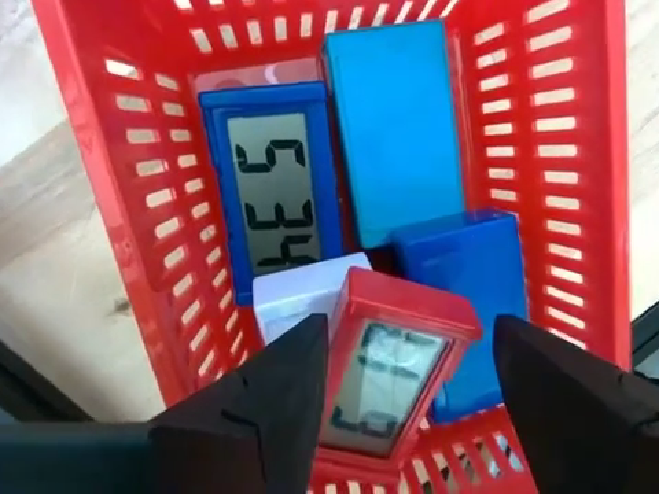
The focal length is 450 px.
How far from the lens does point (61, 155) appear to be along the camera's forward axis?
0.155 meters

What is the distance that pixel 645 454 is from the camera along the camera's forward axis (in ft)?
0.172

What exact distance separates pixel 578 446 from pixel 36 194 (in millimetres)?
172

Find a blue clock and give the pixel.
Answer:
(271,185)

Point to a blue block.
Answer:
(468, 294)

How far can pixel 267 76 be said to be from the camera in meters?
0.151

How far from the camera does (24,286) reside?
6.54 inches

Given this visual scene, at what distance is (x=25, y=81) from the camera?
0.489ft

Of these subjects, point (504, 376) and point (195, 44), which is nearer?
point (504, 376)

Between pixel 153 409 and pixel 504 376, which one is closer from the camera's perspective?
pixel 504 376

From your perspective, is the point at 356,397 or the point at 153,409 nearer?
the point at 356,397

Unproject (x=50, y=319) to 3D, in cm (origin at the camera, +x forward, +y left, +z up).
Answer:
(16.9, 10.1, -2.6)

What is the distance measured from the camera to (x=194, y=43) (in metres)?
0.140

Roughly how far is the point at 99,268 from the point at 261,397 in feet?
0.398

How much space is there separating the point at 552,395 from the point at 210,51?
13.5cm

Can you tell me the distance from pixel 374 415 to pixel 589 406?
57 mm

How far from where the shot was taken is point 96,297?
0.547 feet

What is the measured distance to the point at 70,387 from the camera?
17.7 cm

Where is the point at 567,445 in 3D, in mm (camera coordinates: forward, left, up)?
(70, -40, -33)

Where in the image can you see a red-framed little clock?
[393,371]
